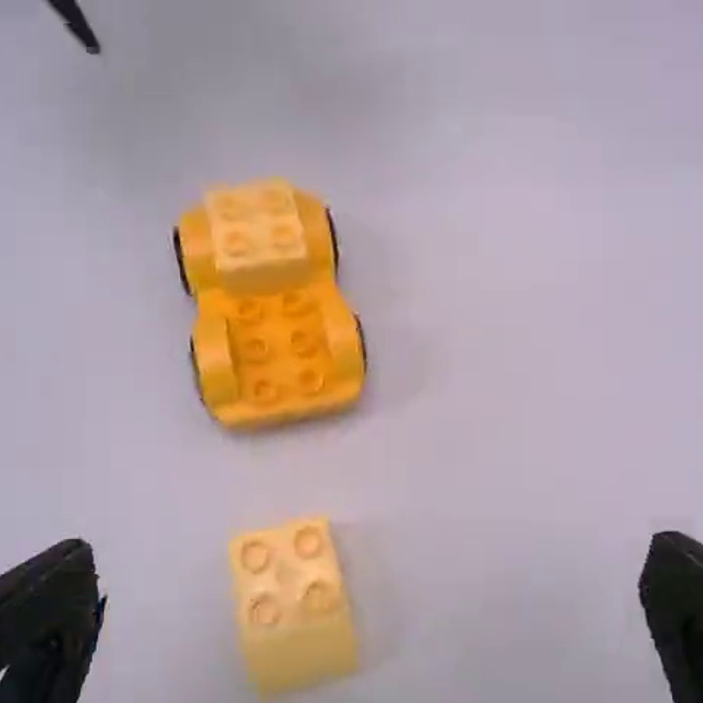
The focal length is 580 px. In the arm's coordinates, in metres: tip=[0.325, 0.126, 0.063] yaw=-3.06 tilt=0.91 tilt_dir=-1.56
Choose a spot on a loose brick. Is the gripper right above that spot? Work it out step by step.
Loose brick: pixel (290, 605)
Going straight down, the gripper lands at: (350, 601)
Offset right in the image ≈ -0.017 m
Offset up in the image ≈ -0.002 m
Image right, in the arm's axes = (cos(yaw), sin(yaw)) = (cos(-3.06), sin(-3.06)) = (-0.997, -0.082)
Image up, in the arm's axes = (-sin(yaw), cos(yaw)) = (0.082, -0.997)
Move = offset right * image right + offset up * image up = -0.017 * (-0.997, -0.082) + (-0.002) * (0.082, -0.997) = (0.017, 0.003) m
Goal = tip + move = (0.325, 0.126) + (0.017, 0.003) = (0.342, 0.129) m
Distance to move = sqrt(0.017^2 + 0.003^2) = 0.017 m
Lined up (within 0.02 m)? 0.017 < 0.02, so yes
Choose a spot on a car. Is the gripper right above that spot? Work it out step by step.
Car: pixel (279, 353)
Going straight down, the gripper lands at: (350, 601)
Offset right in the image ≈ -0.026 m
Offset up in the image ≈ 0.078 m
Image right, in the arm's axes = (cos(yaw), sin(yaw)) = (cos(-3.06), sin(-3.06)) = (-0.997, -0.082)
Image up, in the arm's axes = (-sin(yaw), cos(yaw)) = (0.082, -0.997)
Move = offset right * image right + offset up * image up = -0.026 * (-0.997, -0.082) + 0.078 * (0.082, -0.997) = (0.032, -0.076) m
Goal = tip + move = (0.325, 0.126) + (0.032, -0.076) = (0.357, 0.050) m
Distance to move = sqrt(0.032^2 + (-0.076)^2) = 0.082 m
Lined up (within 0.02 m)? 0.082 >= 0.02, so no
